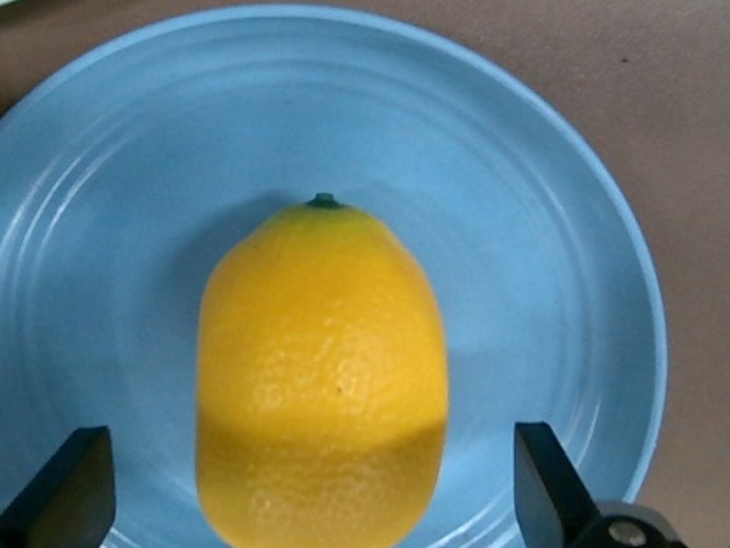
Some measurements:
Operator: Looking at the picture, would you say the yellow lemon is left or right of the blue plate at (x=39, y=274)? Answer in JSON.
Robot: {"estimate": "right"}
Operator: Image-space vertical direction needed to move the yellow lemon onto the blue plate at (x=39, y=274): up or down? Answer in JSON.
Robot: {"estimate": "up"}
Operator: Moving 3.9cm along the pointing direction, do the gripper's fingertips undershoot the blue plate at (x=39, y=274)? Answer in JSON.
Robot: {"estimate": false}
